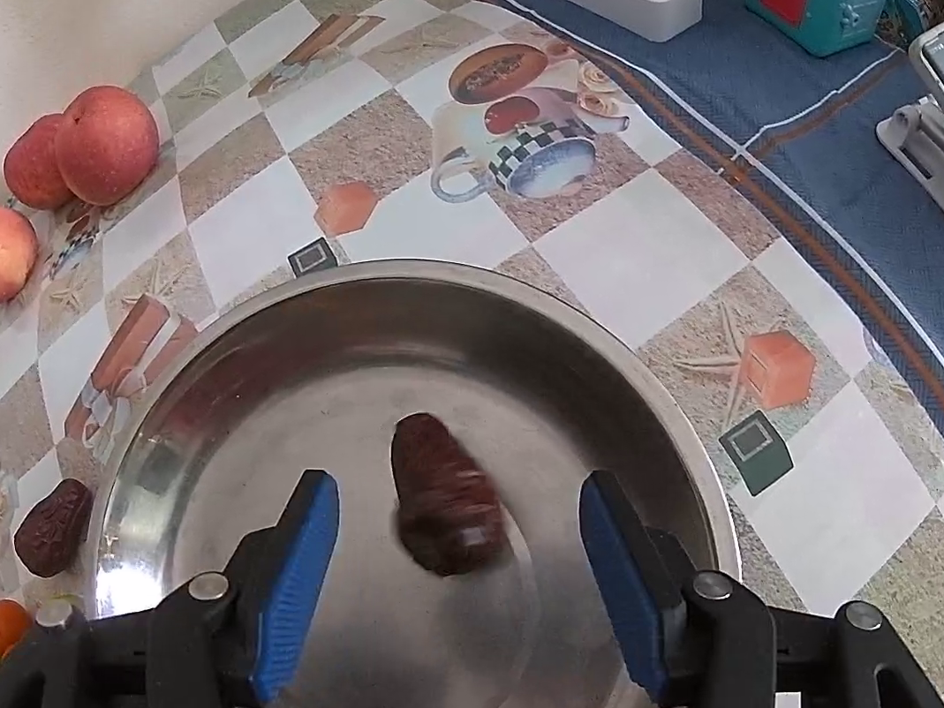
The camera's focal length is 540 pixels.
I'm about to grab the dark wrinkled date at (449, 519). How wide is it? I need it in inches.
1 inch.
